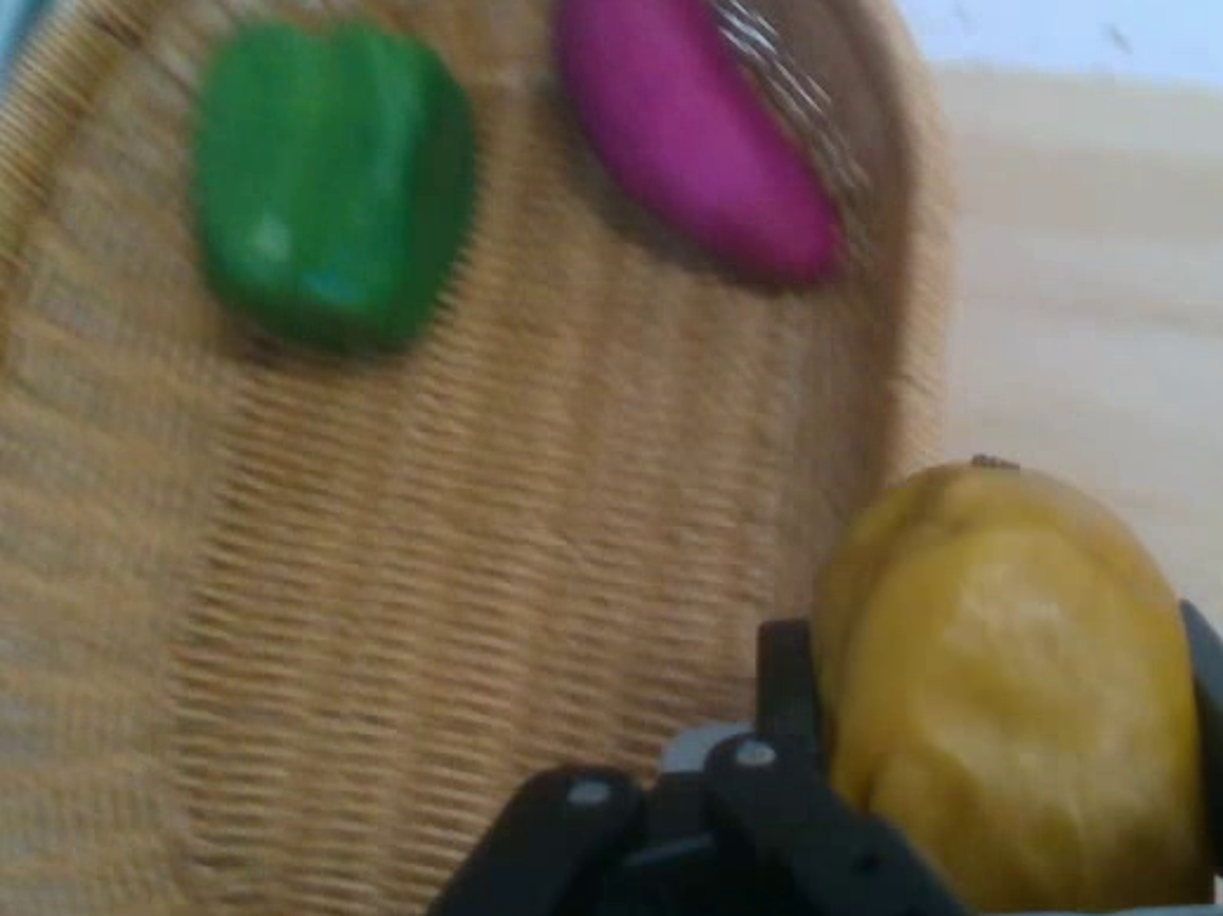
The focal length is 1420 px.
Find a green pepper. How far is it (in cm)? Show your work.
Position in the image: (336, 138)
Edge pixels: (334, 29), (334, 348)
Span in pixels = 348 - 29 = 319 px
True span ~ 8.6 cm
Distance from the camera = focal length * true span / span in pixels = 1420 * 8.6 / 319 = 38.3 cm
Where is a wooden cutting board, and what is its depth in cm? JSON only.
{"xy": [1214, 326], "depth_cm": 38.5}
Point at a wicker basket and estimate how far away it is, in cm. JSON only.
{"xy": [296, 603], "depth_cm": 40.7}
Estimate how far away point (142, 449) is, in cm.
41.4
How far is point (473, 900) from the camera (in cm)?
11.6
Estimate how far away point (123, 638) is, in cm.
40.4
